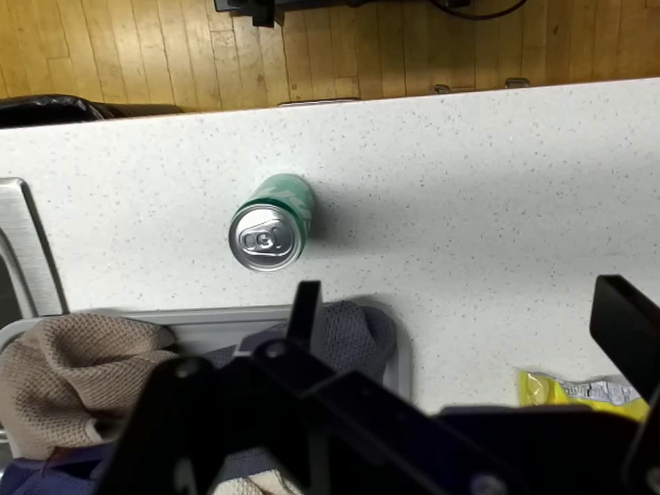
1. What's the distance to point (x=614, y=93) from the camera position? [cm]
42 centimetres
2. Give an estimate of the distance between point (x=195, y=119) and point (x=540, y=287). [cm]
36 centimetres
3. How much more distant from the viewpoint is point (x=138, y=111) than point (x=581, y=342)? [cm]
81 centimetres
4. What's the depth to point (x=195, y=119)? [cm]
45 centimetres
5. How far is point (x=138, y=111) away from point (x=474, y=250)? [cm]
110 centimetres
6. Which is farther away in this picture, point (x=474, y=250) or point (x=215, y=42)?
Point (x=215, y=42)
7. Say the depth of point (x=540, y=287). [cm]
48 centimetres
